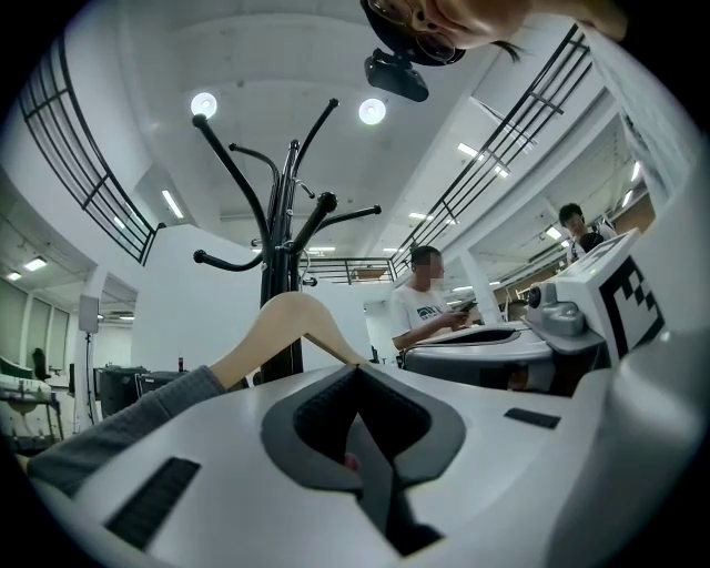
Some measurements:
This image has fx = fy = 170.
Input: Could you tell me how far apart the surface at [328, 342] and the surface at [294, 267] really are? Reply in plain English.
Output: roughly 12.3 cm
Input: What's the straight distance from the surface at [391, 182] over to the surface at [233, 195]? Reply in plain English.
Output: Best guess: 456.0 cm.
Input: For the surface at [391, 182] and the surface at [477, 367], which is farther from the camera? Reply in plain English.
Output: The surface at [391, 182] is deeper.
